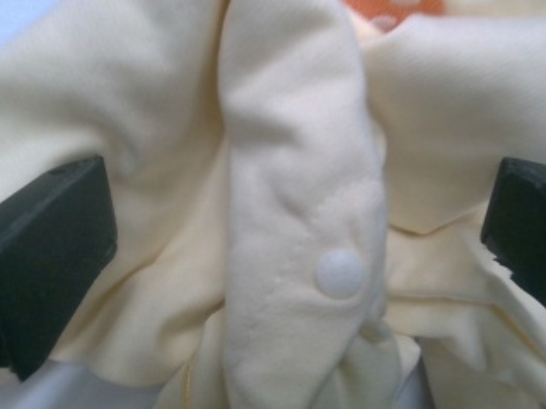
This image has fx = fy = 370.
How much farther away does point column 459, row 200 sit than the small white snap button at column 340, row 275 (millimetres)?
37 millimetres more distance.
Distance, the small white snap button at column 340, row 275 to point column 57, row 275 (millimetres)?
Close to 50 millimetres.
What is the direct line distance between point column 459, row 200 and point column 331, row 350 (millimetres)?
~64 millimetres
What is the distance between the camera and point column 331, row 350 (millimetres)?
Roughly 64 millimetres from the viewpoint.
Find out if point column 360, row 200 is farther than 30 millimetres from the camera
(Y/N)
Y.
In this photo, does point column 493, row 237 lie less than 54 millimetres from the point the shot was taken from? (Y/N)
N.
